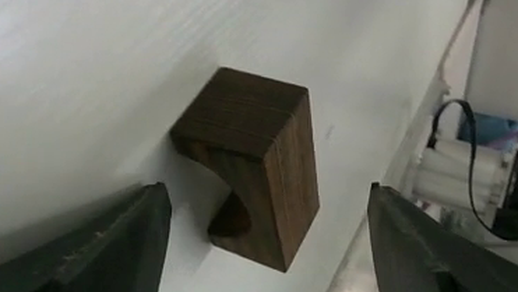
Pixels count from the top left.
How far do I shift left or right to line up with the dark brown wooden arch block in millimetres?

Looks like 5 millimeters to the left.

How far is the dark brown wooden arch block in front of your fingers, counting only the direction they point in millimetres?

Roughly 16 millimeters.

